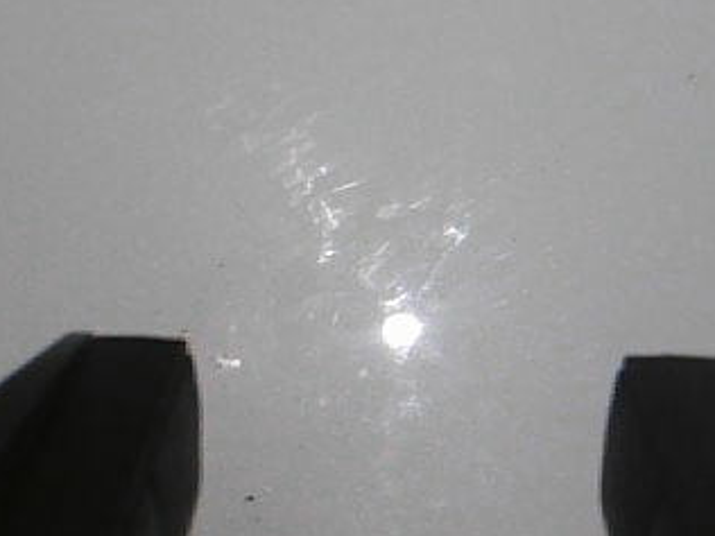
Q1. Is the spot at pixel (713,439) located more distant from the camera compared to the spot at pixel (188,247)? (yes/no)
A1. No.

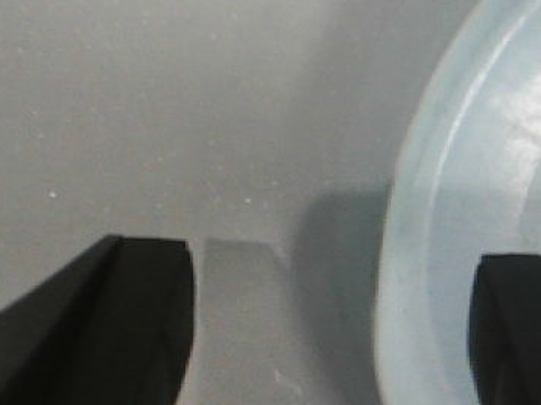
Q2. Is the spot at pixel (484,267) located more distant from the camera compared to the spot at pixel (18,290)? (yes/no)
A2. No.

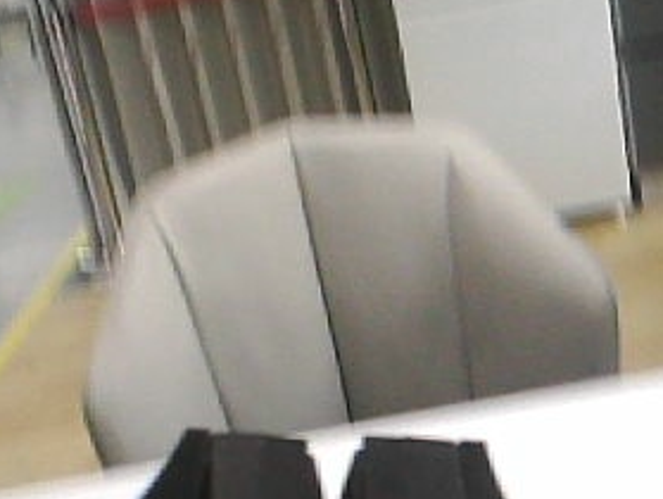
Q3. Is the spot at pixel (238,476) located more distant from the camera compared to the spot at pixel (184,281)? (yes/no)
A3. No.

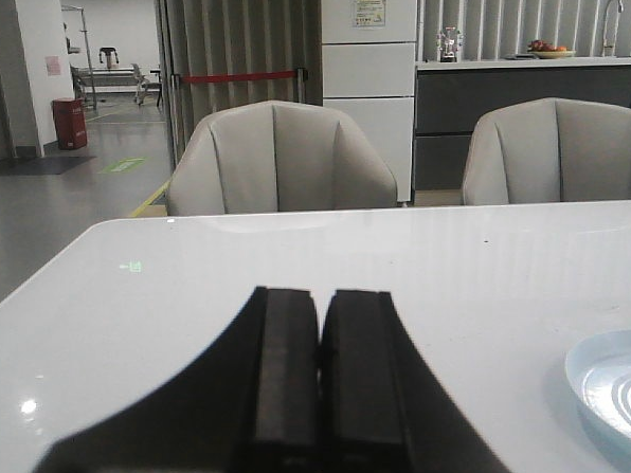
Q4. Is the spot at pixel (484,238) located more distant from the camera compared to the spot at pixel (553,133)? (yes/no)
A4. No.

